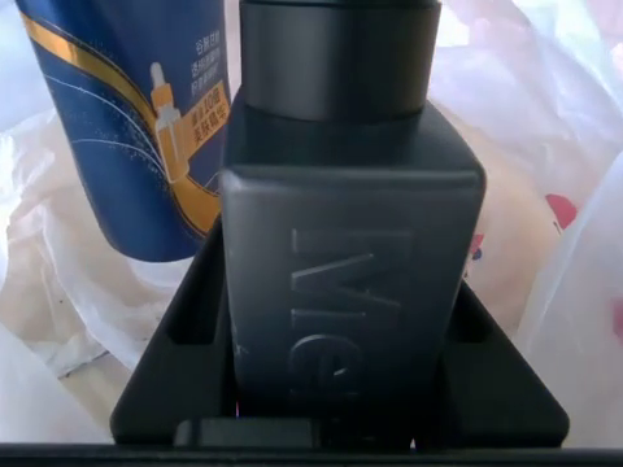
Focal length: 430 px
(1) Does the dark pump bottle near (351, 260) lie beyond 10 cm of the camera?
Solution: no
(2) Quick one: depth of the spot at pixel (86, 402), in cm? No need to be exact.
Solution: The spot at pixel (86, 402) has a depth from the camera of 14 cm.
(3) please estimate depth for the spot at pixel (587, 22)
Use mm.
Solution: The spot at pixel (587, 22) sits 133 mm from the camera.
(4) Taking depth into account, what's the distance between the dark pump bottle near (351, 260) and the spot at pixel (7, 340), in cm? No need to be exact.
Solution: The actual distance between the dark pump bottle near (351, 260) and the spot at pixel (7, 340) is close to 14 cm.
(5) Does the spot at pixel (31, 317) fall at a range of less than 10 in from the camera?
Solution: yes
